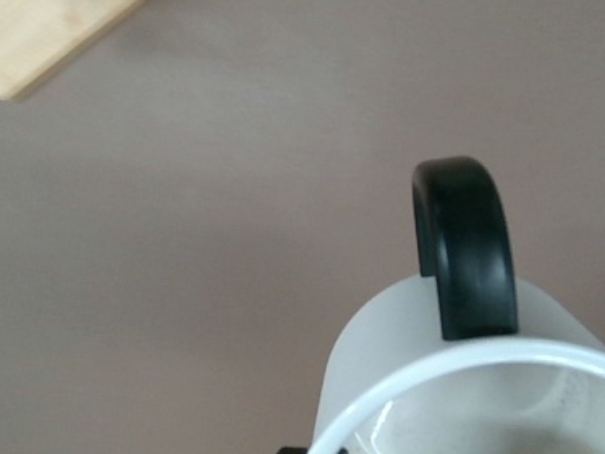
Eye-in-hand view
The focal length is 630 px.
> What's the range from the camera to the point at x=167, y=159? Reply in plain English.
From the lens, the point at x=167, y=159 is about 51 centimetres away.
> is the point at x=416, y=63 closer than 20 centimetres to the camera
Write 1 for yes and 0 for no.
0
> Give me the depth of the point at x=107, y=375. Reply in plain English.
The range from the camera to the point at x=107, y=375 is 55 centimetres.
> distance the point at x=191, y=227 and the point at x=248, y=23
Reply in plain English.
The point at x=191, y=227 and the point at x=248, y=23 are 16 centimetres apart.
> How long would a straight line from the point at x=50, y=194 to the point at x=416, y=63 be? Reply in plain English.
The real-world distance between the point at x=50, y=194 and the point at x=416, y=63 is approximately 32 centimetres.
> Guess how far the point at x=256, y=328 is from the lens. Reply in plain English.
The distance between the lens and the point at x=256, y=328 is 51 centimetres.
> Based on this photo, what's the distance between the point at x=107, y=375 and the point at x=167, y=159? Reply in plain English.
Going straight from the point at x=107, y=375 to the point at x=167, y=159 covers 20 centimetres.
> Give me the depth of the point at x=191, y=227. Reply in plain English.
Looking through the camera, the point at x=191, y=227 is about 51 centimetres away.
